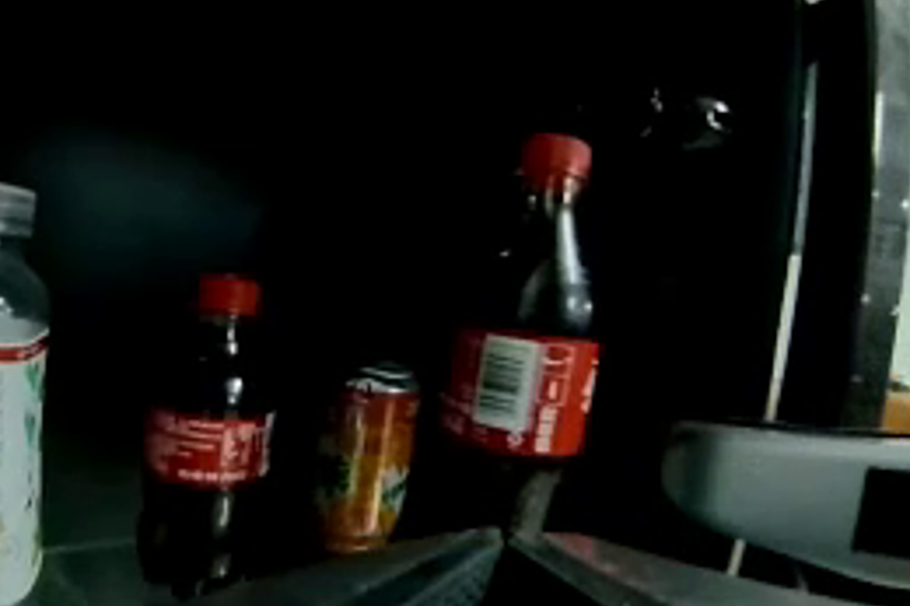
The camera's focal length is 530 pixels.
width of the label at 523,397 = 56 millimetres.
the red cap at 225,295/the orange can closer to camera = The red cap.
